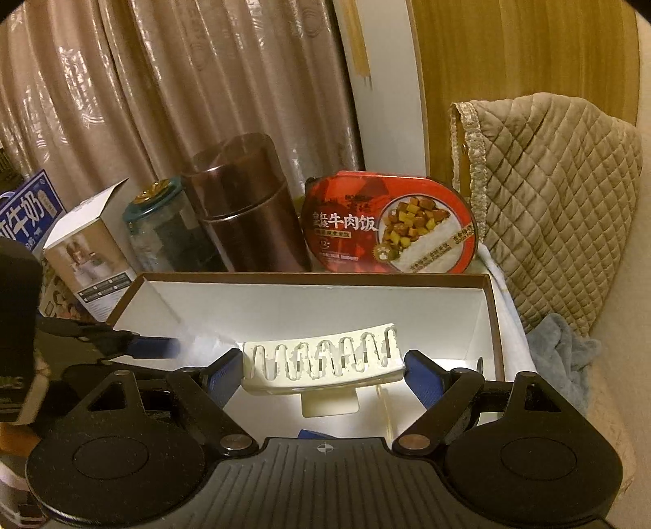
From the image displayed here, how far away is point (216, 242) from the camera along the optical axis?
0.328 m

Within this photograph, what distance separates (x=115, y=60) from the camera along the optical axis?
0.733 meters

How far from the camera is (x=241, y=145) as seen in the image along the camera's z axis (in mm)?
287

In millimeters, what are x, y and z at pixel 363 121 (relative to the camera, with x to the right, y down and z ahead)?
(129, -533, 911)

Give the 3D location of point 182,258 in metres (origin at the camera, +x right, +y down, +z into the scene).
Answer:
(-0.182, -0.029, 0.358)

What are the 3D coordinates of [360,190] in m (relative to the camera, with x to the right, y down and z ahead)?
(0.038, -0.099, 0.319)

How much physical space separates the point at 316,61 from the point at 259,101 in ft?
0.892

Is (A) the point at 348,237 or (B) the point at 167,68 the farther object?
(B) the point at 167,68

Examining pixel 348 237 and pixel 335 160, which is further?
pixel 335 160

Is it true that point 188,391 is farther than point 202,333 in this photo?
No

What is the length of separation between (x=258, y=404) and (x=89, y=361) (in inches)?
7.20

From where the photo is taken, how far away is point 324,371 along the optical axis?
0.416 feet

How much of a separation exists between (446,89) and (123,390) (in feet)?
1.392

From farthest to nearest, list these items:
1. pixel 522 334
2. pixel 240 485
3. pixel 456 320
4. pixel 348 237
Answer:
1. pixel 348 237
2. pixel 522 334
3. pixel 456 320
4. pixel 240 485

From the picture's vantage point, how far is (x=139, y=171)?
113.7 centimetres

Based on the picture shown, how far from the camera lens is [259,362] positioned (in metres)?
0.129

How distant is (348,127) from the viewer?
1.091 meters

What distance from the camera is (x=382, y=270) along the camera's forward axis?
0.355m

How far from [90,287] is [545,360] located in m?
0.717

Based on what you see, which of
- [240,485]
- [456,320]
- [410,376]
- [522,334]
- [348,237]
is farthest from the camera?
[348,237]

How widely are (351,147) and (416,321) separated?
42.70 inches

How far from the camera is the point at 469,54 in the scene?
0.273 meters

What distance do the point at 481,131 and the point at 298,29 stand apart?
97.3 centimetres
